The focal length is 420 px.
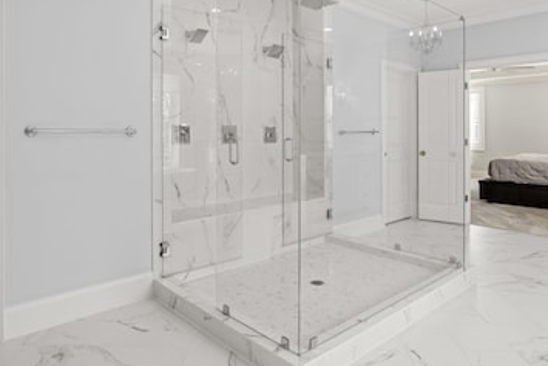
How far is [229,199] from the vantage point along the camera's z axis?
3.41m

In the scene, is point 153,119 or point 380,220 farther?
point 380,220

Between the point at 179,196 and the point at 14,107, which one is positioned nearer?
the point at 14,107

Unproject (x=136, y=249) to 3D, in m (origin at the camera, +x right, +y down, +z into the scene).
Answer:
(-0.92, 0.43, 2.90)

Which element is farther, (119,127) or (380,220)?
(380,220)

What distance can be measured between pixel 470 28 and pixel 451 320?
3799mm

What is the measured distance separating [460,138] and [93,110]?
2.81m

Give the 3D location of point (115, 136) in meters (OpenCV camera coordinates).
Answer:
(-1.03, -0.31, 2.70)

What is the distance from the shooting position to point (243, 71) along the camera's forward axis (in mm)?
3172

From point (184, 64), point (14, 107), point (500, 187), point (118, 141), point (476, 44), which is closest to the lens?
point (14, 107)

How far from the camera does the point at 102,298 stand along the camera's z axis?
2743mm

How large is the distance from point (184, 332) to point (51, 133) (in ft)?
4.52

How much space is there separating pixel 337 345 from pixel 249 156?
1688 millimetres

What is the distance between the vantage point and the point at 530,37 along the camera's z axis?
14.5 ft

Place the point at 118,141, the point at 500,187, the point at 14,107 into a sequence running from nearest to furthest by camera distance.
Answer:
the point at 14,107, the point at 118,141, the point at 500,187

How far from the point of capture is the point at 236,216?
324 cm

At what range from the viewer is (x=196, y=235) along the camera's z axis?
316 centimetres

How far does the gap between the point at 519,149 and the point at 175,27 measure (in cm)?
850

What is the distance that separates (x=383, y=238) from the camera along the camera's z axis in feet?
11.7

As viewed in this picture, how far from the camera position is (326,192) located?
295cm

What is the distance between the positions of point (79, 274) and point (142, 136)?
930mm

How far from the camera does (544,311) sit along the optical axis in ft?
8.91

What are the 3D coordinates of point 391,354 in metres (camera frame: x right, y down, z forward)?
(0.61, 0.86, 2.24)
